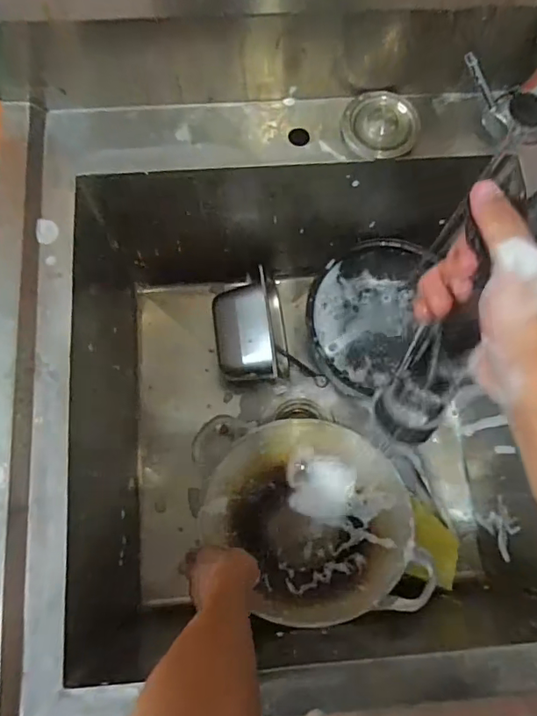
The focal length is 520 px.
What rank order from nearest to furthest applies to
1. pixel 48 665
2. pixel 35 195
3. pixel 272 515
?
pixel 48 665, pixel 35 195, pixel 272 515

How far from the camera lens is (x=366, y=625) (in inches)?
23.26

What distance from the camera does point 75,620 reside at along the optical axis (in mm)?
476

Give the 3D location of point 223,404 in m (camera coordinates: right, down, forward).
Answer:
(-0.072, 0.073, 0.816)

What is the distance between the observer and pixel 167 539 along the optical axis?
75.8 centimetres

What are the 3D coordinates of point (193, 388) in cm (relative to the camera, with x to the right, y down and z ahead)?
(-12.0, 4.8, 82.1)

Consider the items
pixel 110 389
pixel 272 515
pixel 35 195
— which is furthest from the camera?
pixel 272 515

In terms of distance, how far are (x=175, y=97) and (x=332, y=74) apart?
186 millimetres

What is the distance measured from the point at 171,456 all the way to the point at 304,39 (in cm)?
58.0

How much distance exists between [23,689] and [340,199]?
66.9 centimetres

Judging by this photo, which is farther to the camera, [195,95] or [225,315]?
[225,315]

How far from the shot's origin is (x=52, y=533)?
47.3 centimetres

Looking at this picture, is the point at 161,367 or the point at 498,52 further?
the point at 161,367

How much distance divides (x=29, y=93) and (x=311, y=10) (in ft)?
1.080

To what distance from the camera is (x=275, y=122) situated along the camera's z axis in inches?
23.66

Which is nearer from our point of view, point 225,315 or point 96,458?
point 96,458

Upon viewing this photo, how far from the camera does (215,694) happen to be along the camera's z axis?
31.8 cm

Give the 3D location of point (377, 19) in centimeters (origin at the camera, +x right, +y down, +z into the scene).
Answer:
(12.4, -38.4, 58.5)

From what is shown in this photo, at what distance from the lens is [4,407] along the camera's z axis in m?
0.488

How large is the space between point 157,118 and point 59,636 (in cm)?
54.0

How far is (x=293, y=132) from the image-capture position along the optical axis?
593 mm

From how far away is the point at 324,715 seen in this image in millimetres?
442

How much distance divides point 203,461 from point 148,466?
83 millimetres
